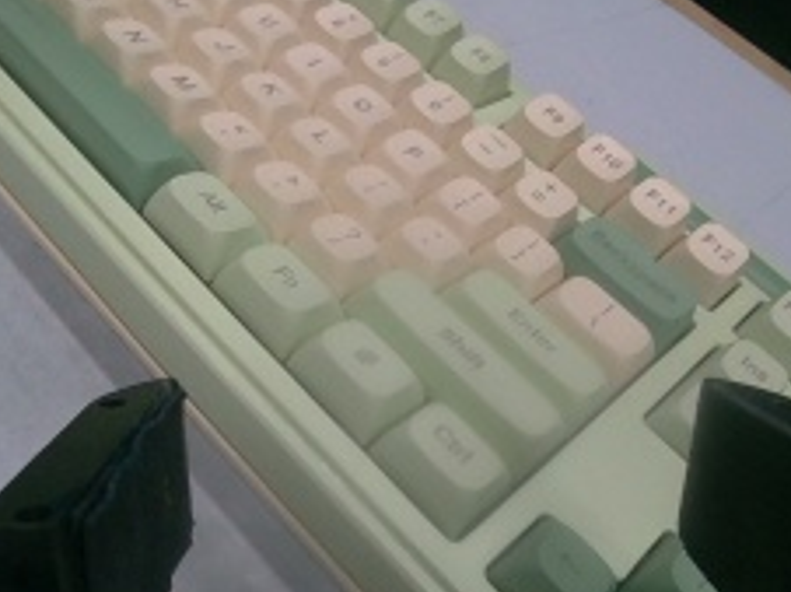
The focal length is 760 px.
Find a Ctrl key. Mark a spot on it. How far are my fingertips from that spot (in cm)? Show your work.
Where the fingertips would meet: at (436, 464), depth ≈ 11.2 cm
Ctrl key: at (432, 453), depth ≈ 13.6 cm
Forward = object depth - fingertip depth = 13.6 - 11.2 = 2.4 cm
Right of the fingertips ≈ 0.1 cm
Down from the fingertips ≈ 0.0 cm
Distance = √(forward² + right² + down²) = √(2.4² + 0.1² + 0.0²) = 2.4 cm
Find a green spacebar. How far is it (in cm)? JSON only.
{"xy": [103, 117], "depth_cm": 16.2}
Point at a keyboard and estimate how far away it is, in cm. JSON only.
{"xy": [442, 299], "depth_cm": 16.5}
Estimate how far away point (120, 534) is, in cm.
7.7
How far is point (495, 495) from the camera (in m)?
0.139
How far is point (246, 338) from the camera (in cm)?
14.8
